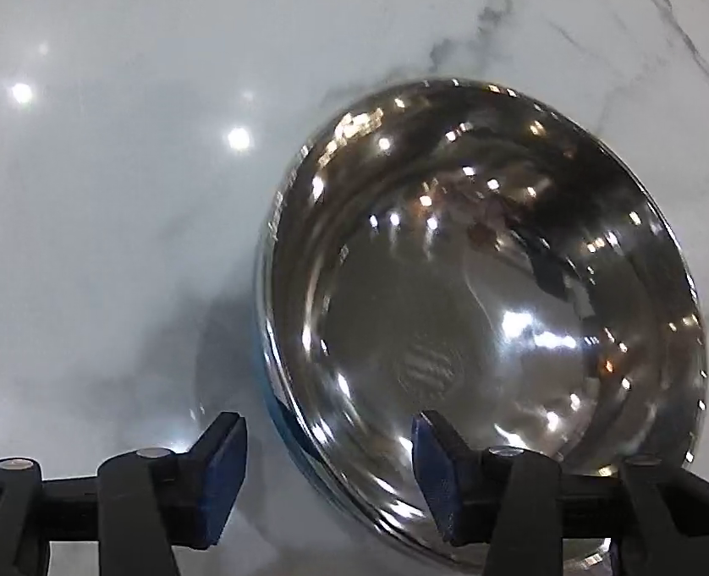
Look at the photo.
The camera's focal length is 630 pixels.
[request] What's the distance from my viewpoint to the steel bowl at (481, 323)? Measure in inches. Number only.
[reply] 7.5
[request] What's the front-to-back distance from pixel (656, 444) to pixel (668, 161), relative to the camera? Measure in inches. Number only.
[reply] 5.1
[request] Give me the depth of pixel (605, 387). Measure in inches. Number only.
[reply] 7.4
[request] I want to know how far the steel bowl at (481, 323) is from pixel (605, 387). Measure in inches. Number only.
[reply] 1.8
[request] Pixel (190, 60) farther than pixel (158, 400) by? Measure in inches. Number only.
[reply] 1.8
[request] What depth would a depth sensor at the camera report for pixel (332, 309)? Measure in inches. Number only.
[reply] 6.9
